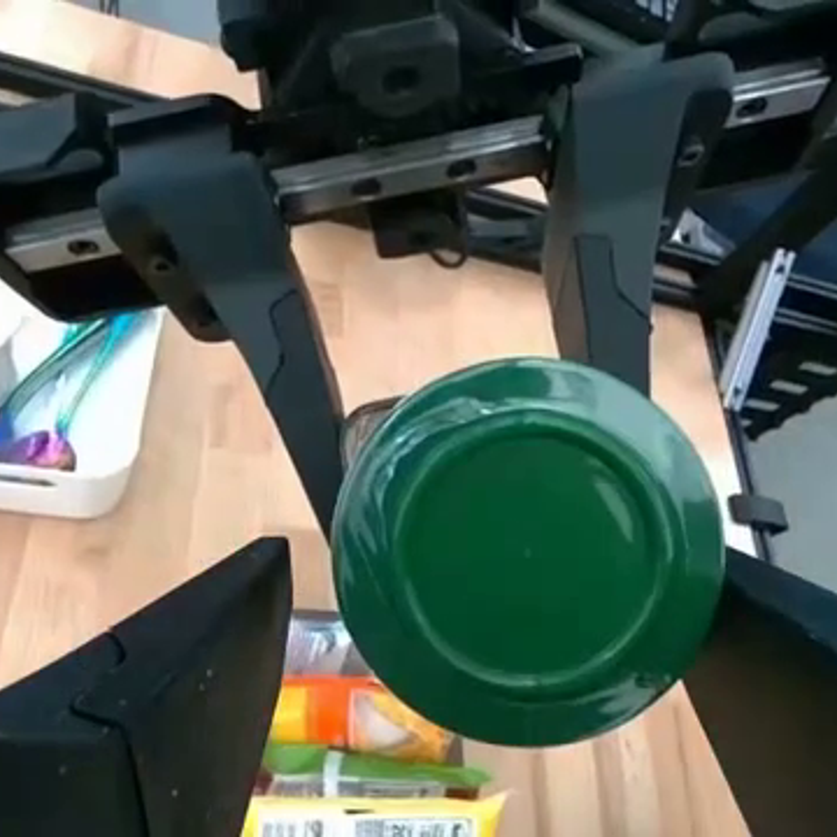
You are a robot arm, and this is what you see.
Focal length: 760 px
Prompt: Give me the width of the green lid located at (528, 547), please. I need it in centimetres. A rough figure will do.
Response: ~4 centimetres

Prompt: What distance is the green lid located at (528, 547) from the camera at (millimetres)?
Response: ~84 millimetres

